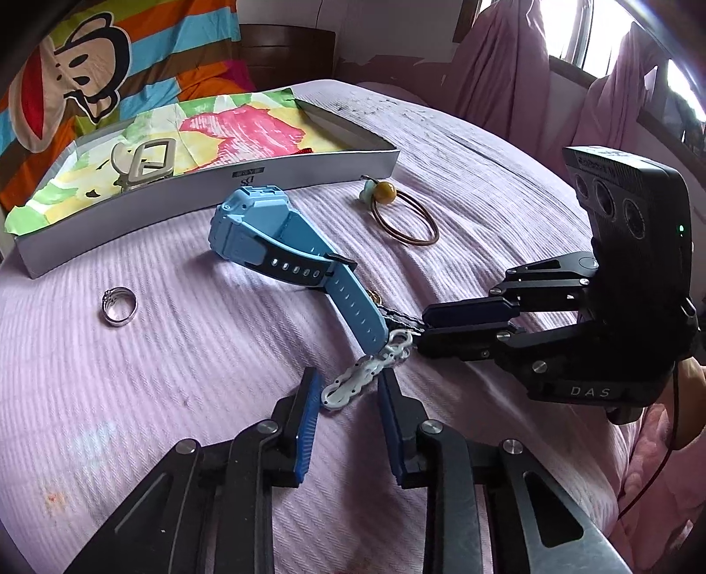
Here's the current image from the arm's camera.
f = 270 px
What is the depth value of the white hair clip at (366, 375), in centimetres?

About 11.6 cm

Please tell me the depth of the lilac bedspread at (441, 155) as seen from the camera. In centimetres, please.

About 29.8 cm

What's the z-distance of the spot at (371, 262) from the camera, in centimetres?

About 16.7 cm

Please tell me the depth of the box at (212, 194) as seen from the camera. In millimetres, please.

About 154 mm

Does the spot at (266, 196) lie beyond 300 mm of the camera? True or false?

False

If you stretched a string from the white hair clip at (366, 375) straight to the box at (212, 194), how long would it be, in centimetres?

About 14.9 cm

